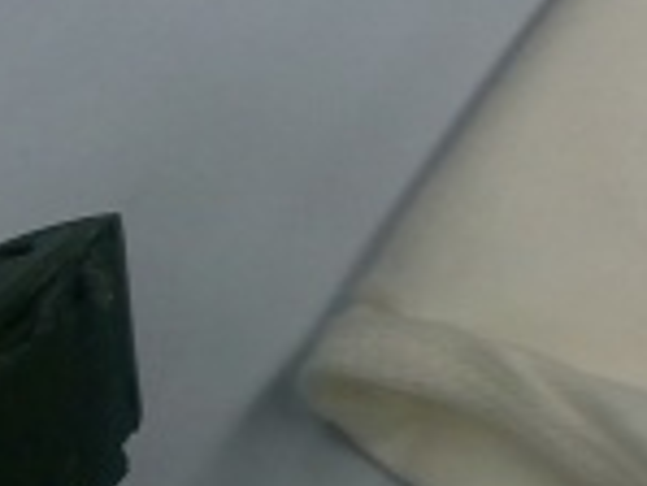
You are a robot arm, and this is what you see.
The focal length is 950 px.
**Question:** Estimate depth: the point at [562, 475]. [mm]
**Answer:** 111

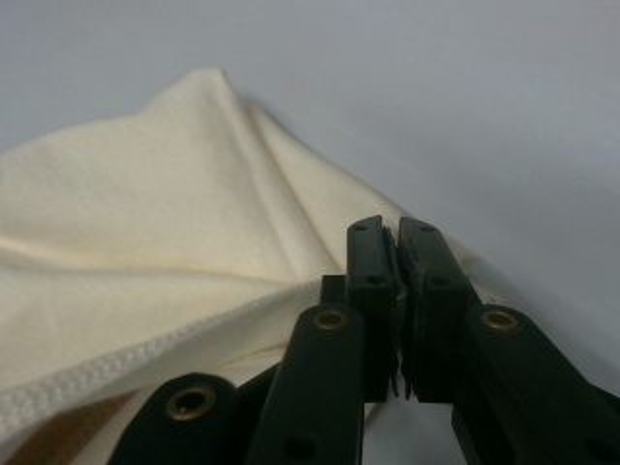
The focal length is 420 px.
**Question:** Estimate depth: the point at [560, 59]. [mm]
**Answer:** 135

